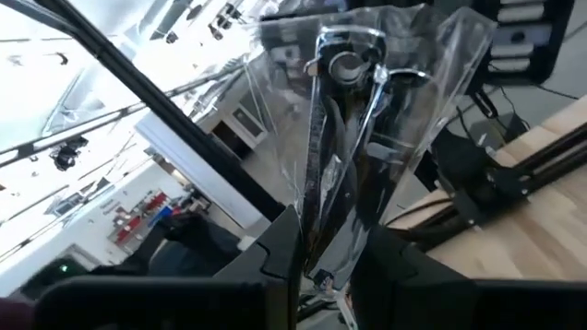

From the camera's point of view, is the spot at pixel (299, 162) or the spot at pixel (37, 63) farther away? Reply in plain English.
The farther one is the spot at pixel (37, 63).

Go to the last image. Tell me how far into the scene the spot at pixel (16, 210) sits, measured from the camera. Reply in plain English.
3.96m or so.

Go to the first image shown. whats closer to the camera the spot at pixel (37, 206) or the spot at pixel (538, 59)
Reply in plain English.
The spot at pixel (538, 59) is closer.

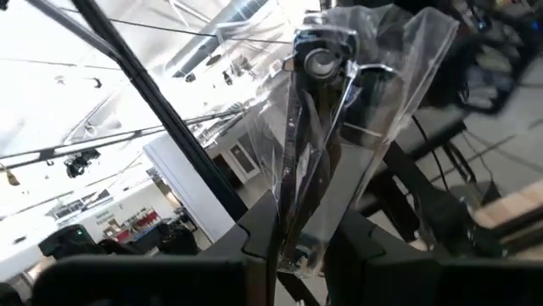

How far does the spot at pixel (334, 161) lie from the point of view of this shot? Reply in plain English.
Roughly 0.07m.

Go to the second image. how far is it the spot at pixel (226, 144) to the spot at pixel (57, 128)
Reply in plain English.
It comes to 2.58m.

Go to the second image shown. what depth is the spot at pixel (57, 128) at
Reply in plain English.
Looks like 3.53m.

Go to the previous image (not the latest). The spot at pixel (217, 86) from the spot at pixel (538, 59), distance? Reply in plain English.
Somewhere around 5.00m.

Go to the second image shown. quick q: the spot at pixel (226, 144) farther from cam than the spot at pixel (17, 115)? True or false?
True

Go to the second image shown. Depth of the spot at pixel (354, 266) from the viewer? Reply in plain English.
Approximately 0.06m.

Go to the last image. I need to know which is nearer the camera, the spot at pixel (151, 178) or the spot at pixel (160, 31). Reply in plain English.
The spot at pixel (160, 31), I think.

